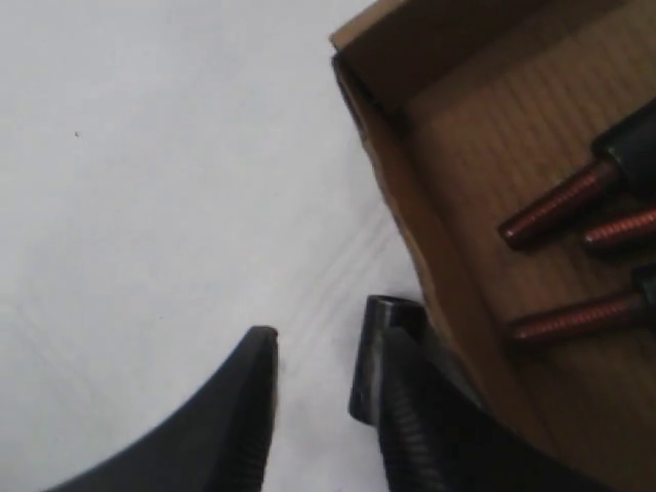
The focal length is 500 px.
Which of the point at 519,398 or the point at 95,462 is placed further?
the point at 95,462

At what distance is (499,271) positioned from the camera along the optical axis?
14.5cm

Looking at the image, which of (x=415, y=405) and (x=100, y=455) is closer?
(x=415, y=405)

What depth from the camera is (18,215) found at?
0.741 feet

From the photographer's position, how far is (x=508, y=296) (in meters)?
0.142

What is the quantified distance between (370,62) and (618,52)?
2.75 inches

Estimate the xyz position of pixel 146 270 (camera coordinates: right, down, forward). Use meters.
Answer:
(-0.072, 0.018, 0.195)

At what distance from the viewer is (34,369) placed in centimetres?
20.9

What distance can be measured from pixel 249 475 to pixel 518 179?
107mm

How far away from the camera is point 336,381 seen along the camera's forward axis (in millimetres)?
160

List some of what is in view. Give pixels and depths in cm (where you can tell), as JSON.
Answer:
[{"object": "black sleeve", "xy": [381, 354]}, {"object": "cardboard box", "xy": [381, 45], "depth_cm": 13.2}]

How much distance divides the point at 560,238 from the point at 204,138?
13.0 centimetres

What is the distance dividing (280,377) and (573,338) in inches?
3.57

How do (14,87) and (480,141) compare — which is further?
(14,87)

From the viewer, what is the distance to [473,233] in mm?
149

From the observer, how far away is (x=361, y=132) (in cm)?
13.0

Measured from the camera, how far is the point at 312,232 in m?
0.171

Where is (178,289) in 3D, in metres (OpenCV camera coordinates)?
(-0.057, 0.025, 0.188)
